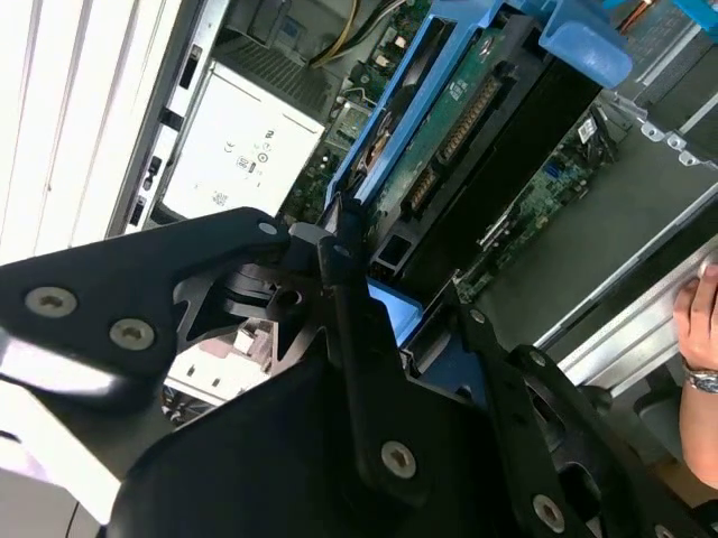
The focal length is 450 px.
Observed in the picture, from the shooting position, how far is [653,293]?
53.5cm

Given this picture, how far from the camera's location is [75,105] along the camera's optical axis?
0.45 meters

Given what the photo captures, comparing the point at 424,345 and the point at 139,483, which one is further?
the point at 424,345

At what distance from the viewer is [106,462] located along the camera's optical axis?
5.8 cm

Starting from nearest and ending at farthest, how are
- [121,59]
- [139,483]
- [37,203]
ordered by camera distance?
[139,483], [121,59], [37,203]

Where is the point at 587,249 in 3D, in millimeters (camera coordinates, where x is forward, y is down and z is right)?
(384, -15, 200)

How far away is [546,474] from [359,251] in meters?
0.07

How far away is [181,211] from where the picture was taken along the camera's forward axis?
327mm

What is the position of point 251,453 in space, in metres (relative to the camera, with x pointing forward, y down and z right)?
(0.063, 0.026, -0.015)

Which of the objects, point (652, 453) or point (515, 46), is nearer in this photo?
point (515, 46)

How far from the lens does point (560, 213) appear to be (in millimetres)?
454

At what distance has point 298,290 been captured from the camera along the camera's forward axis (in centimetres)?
10.9

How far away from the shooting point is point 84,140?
467 mm

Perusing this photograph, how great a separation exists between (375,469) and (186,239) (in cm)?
6.0

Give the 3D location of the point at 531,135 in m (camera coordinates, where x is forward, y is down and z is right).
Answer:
(0.112, -0.033, 0.044)

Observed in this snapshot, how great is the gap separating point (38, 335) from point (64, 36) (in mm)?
477

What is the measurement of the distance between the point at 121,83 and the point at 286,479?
0.48 meters

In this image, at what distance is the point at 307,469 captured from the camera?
0.06 meters

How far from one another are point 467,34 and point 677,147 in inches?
9.26

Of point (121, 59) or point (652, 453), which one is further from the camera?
point (652, 453)

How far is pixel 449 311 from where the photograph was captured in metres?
0.13

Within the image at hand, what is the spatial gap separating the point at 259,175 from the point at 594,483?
0.880ft

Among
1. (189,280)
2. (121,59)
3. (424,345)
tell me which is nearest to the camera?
(189,280)
